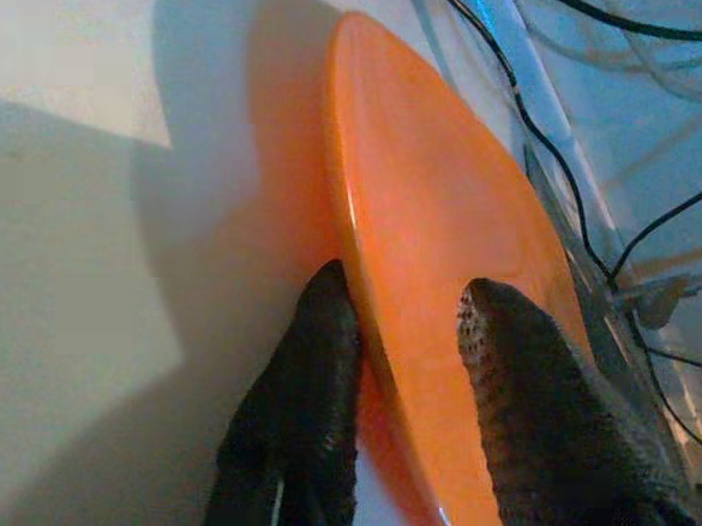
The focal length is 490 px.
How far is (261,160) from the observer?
4.32 inches

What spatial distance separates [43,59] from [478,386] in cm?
9.0

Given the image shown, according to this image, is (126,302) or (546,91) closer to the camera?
(126,302)

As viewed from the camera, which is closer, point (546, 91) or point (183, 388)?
point (183, 388)

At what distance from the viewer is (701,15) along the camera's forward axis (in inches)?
14.87

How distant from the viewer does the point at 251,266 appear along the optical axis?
0.095 m

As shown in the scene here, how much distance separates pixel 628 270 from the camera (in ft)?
1.823

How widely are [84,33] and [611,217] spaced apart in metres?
0.555

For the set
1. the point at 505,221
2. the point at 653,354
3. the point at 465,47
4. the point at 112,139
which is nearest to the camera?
the point at 112,139

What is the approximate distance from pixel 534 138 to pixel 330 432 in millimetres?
456

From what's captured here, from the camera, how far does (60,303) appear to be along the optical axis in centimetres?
6.9

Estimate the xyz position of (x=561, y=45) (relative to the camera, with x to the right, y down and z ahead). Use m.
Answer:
(0.189, -0.196, 0.424)

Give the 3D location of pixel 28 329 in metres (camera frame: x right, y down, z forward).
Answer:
(-0.043, 0.009, 0.065)

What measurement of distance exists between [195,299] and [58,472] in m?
0.031

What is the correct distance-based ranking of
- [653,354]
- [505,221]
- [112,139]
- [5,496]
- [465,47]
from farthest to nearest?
[653,354], [465,47], [505,221], [112,139], [5,496]

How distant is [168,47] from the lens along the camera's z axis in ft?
0.327

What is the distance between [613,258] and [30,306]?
588 mm

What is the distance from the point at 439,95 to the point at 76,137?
6.50 inches

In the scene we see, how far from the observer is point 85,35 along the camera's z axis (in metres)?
0.085

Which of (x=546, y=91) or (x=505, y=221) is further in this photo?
(x=546, y=91)

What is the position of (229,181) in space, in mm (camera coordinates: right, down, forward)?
(-25, -17, 100)

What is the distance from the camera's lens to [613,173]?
0.496m

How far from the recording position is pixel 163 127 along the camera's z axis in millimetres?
92
